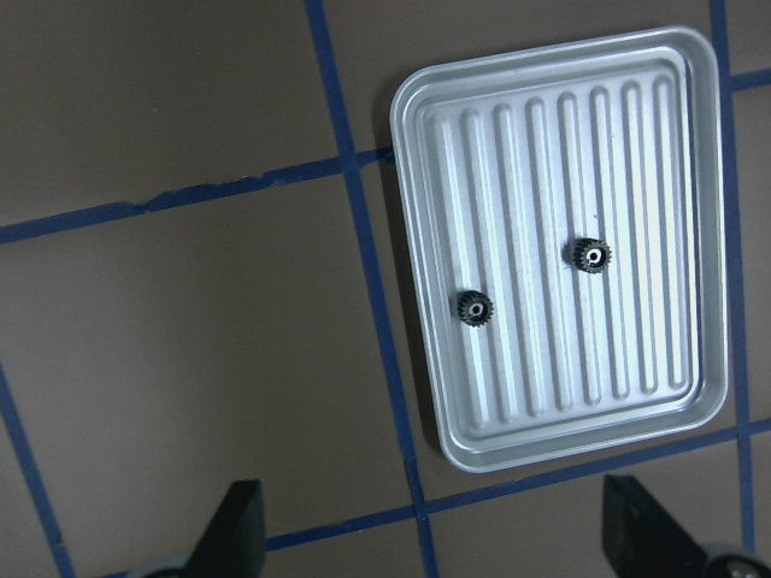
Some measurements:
Given the ribbed metal tray @ <531, 151> and the small black toothed bearing gear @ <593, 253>, the object that is smaller in reality is the small black toothed bearing gear.
The translation of the ribbed metal tray @ <531, 151> that puts it where the small black toothed bearing gear @ <593, 253> is, in camera coordinates, is 4.3 cm to the right, 6.2 cm down and 1.4 cm forward.
